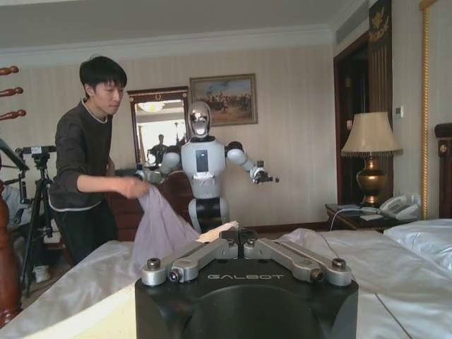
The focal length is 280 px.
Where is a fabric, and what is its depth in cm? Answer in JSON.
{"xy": [82, 137], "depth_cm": 130.6}
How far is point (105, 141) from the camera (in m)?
1.475
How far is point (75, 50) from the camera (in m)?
3.418
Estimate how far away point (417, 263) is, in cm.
107.3
